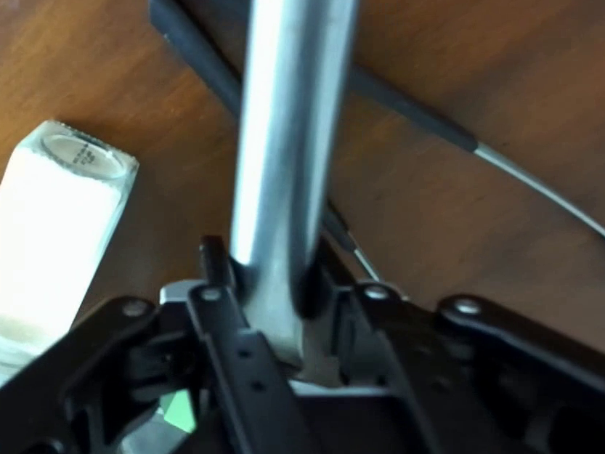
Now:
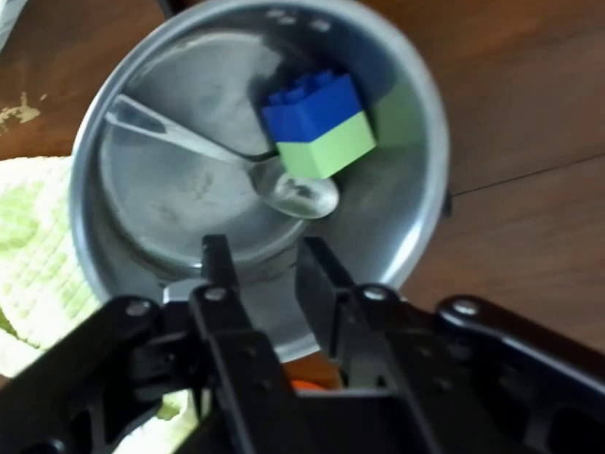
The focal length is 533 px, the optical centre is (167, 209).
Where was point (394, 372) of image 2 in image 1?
on the gripper
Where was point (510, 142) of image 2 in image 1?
out of view
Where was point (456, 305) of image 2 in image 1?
on the gripper
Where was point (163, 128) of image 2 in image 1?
hidden
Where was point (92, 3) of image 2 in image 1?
[195, 209]
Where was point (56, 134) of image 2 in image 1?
hidden
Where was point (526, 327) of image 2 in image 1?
on the gripper
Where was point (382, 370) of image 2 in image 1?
on the gripper
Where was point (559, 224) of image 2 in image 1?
out of view
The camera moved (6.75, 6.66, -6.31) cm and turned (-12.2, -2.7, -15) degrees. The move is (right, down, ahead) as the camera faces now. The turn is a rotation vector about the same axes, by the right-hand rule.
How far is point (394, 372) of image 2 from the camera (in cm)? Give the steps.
In image 1: it moves with the camera, so can't triangulate
Depth by eye ≈ 9.2 cm
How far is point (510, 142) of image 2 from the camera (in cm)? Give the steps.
In image 1: out of view, so can't triangulate
Depth by eye ≈ 26.9 cm
